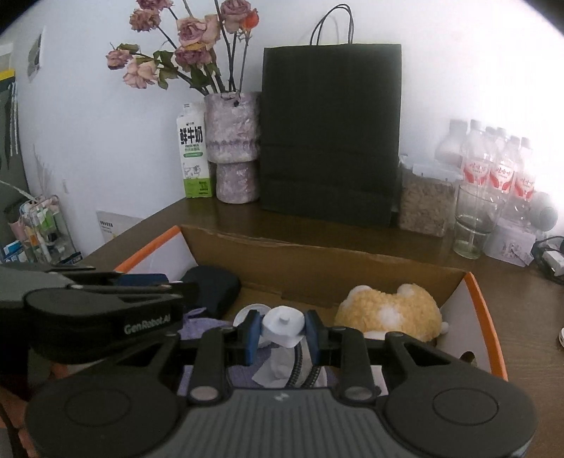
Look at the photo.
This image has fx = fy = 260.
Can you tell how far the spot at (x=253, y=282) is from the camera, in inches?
12.0in
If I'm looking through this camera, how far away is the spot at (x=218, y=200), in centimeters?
58.2cm
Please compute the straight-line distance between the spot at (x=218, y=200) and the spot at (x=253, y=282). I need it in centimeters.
33.7cm
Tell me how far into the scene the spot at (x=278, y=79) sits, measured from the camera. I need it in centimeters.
39.2cm
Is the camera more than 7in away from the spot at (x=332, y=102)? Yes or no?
yes
